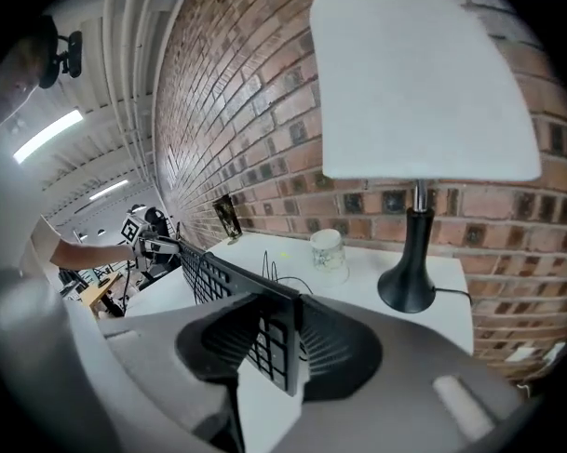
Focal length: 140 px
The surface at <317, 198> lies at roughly 34 cm from the camera.
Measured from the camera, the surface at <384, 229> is 26 cm away.
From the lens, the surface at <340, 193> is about 30 cm away.
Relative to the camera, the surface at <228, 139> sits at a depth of 46 cm.
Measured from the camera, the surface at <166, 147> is 120 cm away.
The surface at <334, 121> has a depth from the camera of 9 cm.
